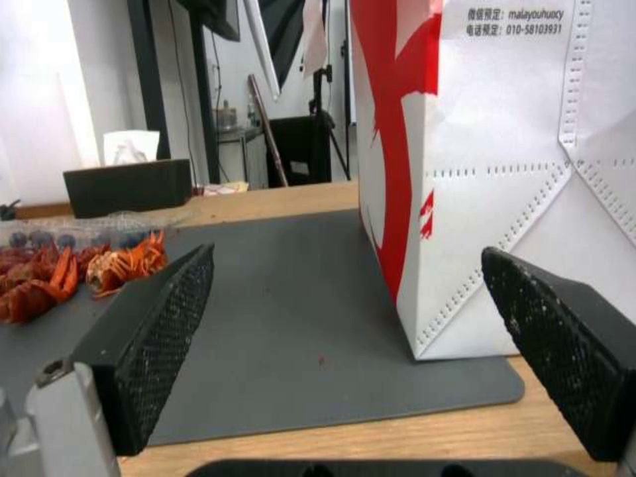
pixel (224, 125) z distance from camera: 1885 mm
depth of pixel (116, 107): 833 mm
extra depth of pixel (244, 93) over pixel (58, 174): 1902 mm
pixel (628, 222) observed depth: 184 mm
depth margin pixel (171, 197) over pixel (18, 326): 396 mm
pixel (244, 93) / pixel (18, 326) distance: 2541 mm
